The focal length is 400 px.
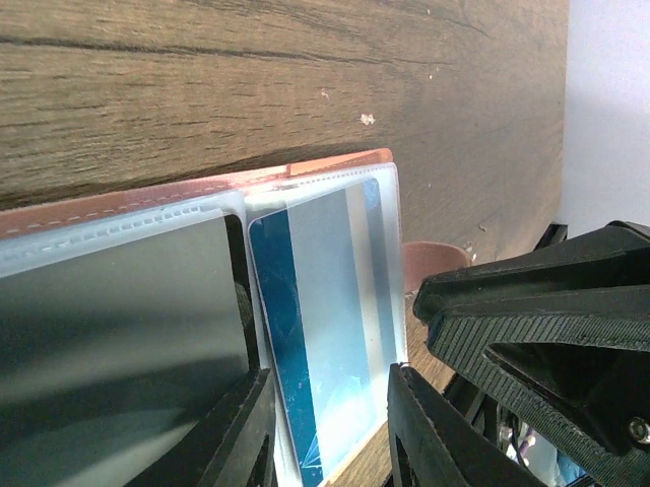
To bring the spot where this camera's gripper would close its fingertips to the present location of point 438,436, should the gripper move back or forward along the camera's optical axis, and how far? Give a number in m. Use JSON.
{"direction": "back", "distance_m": 0.034}

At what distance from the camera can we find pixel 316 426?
0.384 ft

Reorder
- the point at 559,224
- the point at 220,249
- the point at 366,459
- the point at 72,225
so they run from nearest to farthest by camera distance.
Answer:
the point at 72,225 < the point at 220,249 < the point at 366,459 < the point at 559,224

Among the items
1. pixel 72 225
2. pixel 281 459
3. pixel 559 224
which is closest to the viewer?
pixel 72 225

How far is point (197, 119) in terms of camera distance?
0.293ft

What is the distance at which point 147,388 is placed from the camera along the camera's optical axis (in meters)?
0.075

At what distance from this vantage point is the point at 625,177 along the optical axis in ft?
1.725

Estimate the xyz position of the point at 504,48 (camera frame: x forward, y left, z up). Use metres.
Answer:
(0.273, -0.121, 0.138)

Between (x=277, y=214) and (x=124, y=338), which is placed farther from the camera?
(x=277, y=214)

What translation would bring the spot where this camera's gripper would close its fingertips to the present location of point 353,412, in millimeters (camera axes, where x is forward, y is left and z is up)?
(35, -8, -19)

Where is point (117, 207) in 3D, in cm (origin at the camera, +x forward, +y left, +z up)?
(7.6, 4.1, 0.8)

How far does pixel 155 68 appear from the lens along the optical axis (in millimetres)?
81

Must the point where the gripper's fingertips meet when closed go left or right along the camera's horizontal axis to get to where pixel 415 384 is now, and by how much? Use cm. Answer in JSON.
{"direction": "right", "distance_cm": 1.7}

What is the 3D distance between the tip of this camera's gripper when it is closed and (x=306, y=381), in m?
0.018

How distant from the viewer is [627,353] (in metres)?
0.115

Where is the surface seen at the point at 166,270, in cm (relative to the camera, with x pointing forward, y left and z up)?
(7.6, 3.1, -0.4)

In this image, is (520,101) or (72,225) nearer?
(72,225)

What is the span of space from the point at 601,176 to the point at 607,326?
1.807 feet

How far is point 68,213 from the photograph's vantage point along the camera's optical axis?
0.227ft

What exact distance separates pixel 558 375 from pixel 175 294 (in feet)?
0.406

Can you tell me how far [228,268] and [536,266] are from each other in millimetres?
97

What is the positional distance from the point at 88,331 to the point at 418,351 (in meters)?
0.161

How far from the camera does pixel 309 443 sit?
0.378 ft

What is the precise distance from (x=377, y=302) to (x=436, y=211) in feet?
0.275

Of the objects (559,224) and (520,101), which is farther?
(559,224)

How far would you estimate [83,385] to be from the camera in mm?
67
